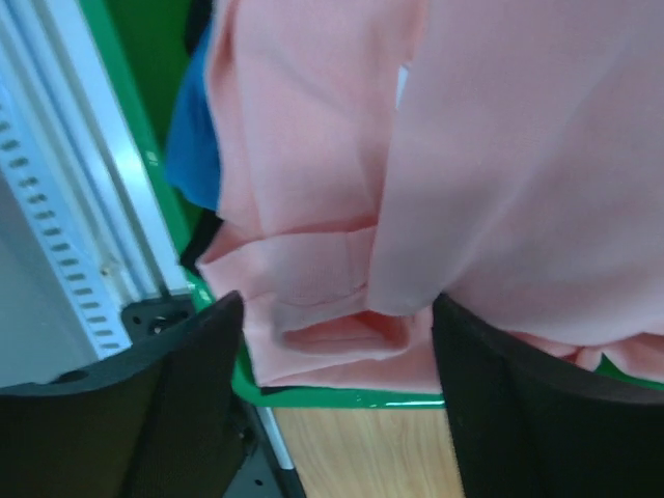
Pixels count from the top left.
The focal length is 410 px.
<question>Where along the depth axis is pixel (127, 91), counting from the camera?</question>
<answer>about 14.3 centimeters</answer>
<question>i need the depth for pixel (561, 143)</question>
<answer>about 11.3 centimeters</answer>
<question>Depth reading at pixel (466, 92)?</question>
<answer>about 10.9 centimeters</answer>
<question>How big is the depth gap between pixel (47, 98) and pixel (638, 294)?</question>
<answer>about 9.8 centimeters</answer>
